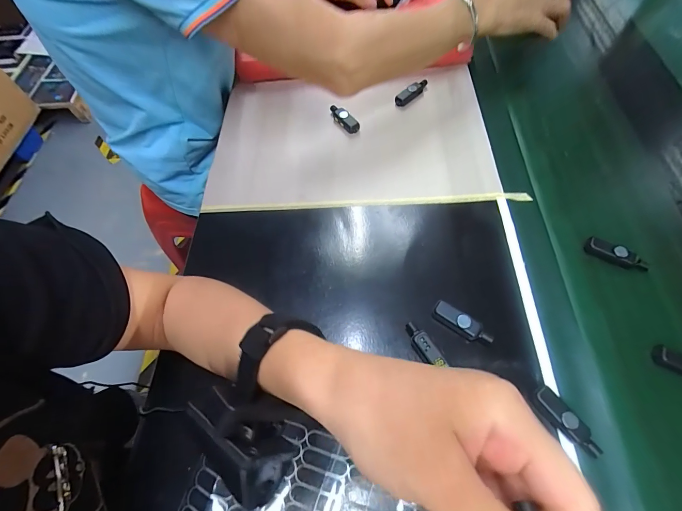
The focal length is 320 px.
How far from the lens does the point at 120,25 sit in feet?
1.230

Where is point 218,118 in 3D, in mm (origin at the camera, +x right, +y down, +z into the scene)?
(-205, -229, 541)

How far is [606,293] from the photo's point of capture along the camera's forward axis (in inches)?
12.91

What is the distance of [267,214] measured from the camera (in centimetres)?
39.9

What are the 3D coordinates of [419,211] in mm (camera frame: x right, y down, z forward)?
(92, -51, 381)

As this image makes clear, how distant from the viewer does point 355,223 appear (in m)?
0.379

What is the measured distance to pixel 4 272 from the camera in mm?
194

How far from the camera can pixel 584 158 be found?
0.414 m

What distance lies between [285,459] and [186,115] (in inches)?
21.08

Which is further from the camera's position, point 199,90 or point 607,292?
point 199,90

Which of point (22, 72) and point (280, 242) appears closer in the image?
point (280, 242)

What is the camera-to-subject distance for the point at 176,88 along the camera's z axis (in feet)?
1.564

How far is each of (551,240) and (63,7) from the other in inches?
23.61

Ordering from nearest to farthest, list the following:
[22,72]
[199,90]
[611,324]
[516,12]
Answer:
[611,324]
[516,12]
[199,90]
[22,72]

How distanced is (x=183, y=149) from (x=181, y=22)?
229mm

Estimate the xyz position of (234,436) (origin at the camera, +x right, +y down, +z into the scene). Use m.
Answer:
(-0.054, 0.092, 0.164)

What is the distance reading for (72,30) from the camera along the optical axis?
37.9 cm

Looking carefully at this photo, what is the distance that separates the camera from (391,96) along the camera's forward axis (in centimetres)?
45.7

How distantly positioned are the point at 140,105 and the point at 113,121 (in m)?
0.077

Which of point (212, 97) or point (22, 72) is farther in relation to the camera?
point (22, 72)

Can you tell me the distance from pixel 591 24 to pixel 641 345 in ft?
2.759

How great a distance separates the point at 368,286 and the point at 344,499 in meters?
0.187

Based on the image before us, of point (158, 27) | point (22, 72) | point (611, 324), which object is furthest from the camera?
point (22, 72)
